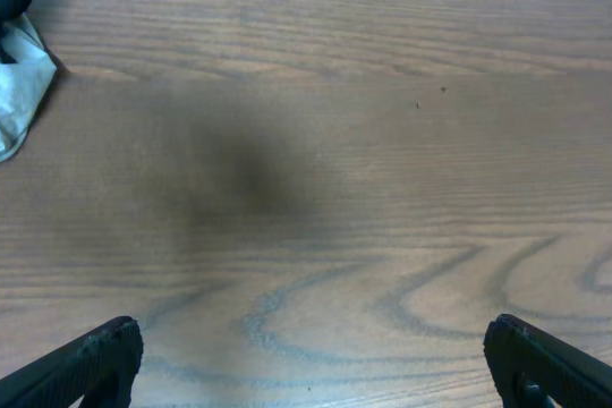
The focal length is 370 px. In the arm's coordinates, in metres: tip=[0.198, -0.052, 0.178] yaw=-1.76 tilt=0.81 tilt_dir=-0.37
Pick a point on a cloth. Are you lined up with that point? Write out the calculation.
Cloth: at (3, 73)
Going straight down, the gripper lands at: (265, 332)
Offset right in the picture ≈ -0.188 m
Offset up in the picture ≈ 0.163 m
Picture right, in the arm's axes = (cos(yaw), sin(yaw)) = (cos(-1.76), sin(-1.76)) = (-0.188, -0.982)
Picture up, in the arm's axes = (-sin(yaw), cos(yaw)) = (0.982, -0.188)
Move = offset right * picture right + offset up * picture up = -0.188 * (-0.188, -0.982) + 0.163 * (0.982, -0.188) = (0.195, 0.154) m
Goal = tip + move = (0.198, -0.052) + (0.195, 0.154) = (0.393, 0.102) m
Distance to move = sqrt(0.195^2 + 0.154^2) = 0.248 m
Lined up (within 0.02 m)? 0.248 >= 0.02, so no
